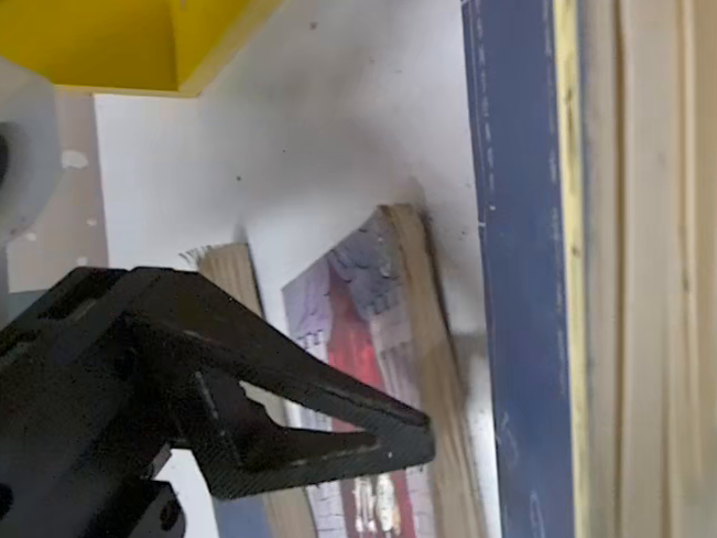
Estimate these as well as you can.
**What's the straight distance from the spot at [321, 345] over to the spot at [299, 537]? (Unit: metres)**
~0.090 m

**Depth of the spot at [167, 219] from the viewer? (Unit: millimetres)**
Around 576 mm.

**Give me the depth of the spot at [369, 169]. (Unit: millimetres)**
291 mm or so.

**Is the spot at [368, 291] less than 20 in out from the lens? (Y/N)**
Y

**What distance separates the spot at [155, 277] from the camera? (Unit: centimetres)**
The spot at [155, 277] sits about 22.8 cm away.

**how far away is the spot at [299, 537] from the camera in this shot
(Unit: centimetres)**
36.6 cm or so.

